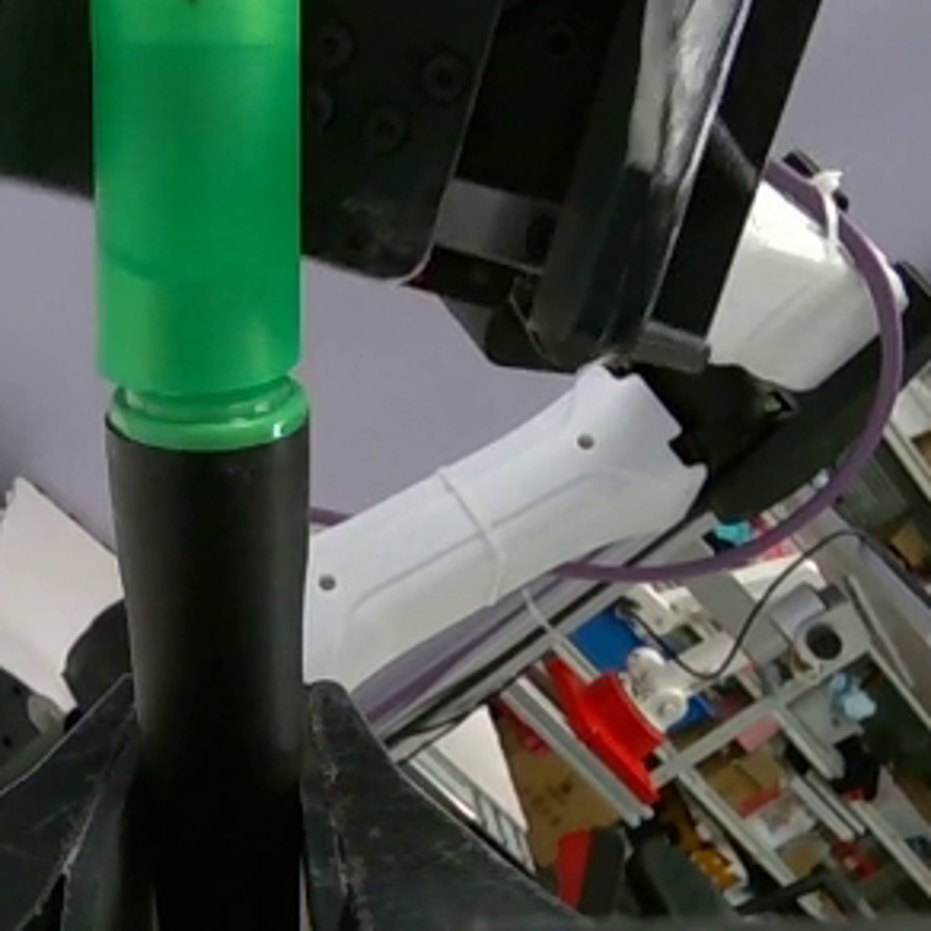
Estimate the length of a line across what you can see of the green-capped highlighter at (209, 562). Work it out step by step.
Actual size ≈ 1.5 cm
Edges: (122, 564), (304, 560)
Size in pixels = sqrt((304 - 122)^2 + (564 - 560)^2) = 182 px
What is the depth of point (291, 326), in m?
0.100
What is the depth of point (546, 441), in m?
0.509
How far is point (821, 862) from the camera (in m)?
4.282
